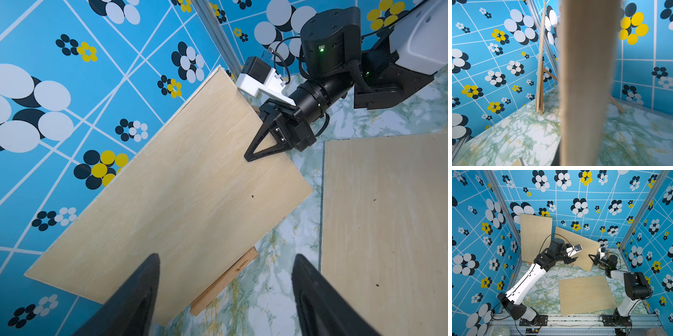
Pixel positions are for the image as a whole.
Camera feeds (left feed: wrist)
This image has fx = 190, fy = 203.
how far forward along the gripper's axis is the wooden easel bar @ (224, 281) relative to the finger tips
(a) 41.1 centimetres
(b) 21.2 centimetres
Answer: b
